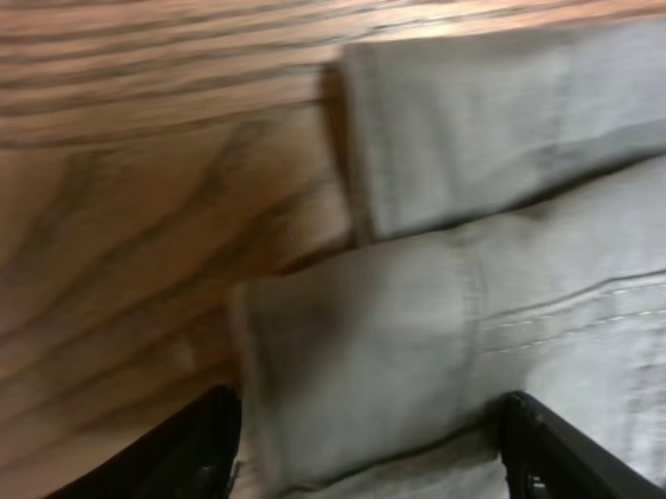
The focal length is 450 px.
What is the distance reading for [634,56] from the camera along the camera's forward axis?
0.078m

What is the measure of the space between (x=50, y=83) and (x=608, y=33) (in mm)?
103

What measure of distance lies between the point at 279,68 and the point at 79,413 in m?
0.083

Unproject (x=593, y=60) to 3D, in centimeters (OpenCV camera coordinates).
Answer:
(4.8, -3.5, 7.8)

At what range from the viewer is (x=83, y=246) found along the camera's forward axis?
0.307ft

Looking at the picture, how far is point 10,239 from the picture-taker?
0.093 m

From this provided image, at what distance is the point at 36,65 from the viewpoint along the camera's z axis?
87 millimetres

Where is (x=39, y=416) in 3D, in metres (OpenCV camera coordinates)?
(-0.061, 0.035, 0.100)

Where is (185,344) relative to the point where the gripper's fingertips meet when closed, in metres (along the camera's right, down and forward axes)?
(-0.039, -0.014, 0.004)

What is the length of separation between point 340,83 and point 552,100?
4.1 centimetres

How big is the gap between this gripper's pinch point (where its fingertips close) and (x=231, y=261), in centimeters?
4.3

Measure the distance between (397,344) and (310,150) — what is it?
4.3 centimetres

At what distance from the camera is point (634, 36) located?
0.253 ft

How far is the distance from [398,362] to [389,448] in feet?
0.063

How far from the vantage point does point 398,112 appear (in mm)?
80

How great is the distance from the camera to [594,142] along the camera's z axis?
0.083 metres

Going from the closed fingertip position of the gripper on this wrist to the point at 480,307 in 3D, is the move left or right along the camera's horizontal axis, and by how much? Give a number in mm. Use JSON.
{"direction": "right", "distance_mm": 20}

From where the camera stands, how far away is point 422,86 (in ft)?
0.259

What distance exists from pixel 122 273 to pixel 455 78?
0.075 metres

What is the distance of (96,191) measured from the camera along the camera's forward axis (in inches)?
3.62

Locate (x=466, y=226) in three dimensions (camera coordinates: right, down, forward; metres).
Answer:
(0.026, -0.004, 0.085)
